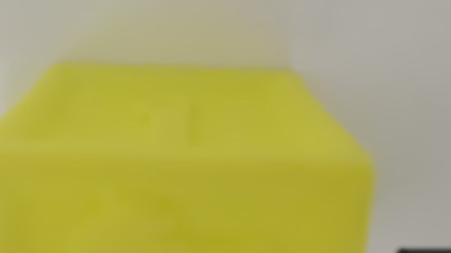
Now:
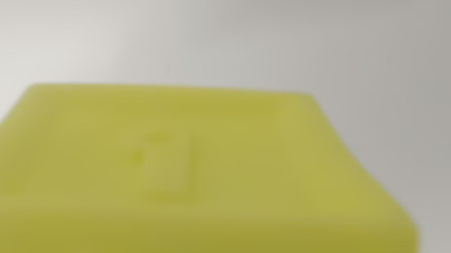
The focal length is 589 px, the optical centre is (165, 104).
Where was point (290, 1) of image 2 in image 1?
[360, 45]
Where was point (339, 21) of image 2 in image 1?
[437, 77]
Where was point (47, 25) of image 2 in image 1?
out of view
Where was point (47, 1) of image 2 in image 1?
out of view
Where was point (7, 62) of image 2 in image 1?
out of view
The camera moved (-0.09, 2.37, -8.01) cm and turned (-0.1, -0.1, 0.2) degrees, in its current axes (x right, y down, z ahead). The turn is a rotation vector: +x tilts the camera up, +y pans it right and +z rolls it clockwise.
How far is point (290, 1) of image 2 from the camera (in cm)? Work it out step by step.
In image 1: (360, 45)
Lens distortion: small
Corrected for the turn = (360, 45) rotated by (0.1, 0.1, -0.2) degrees = (361, 43)
Disparity in x = 361 - 290 = 71 px
Pixels from centre = 361 - 165 = 196 px
Depth = (focal length × move right - pixels from centre × move ahead) / disparity = (589 × (-0.09) - 196 × (-8.01)) / 71 = (-53.01 - (-1569.96)) / 71 = 1516.95 / 71 = 21.4 cm
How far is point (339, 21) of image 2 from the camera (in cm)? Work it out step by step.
In image 1: (437, 77)
Lens distortion: small
Corrected for the turn = (437, 77) rotated by (0.1, 0.1, -0.2) degrees = (438, 75)
Disparity in x = 438 - 339 = 99 px
Pixels from centre = 438 - 165 = 273 px
Depth = (focal length × move right - pixels from centre × move ahead) / disparity = (589 × (-0.09) - 273 × (-8.01)) / 99 = (-53.01 - (-2186.73)) / 99 = 2133.72 / 99 = 21.6 cm
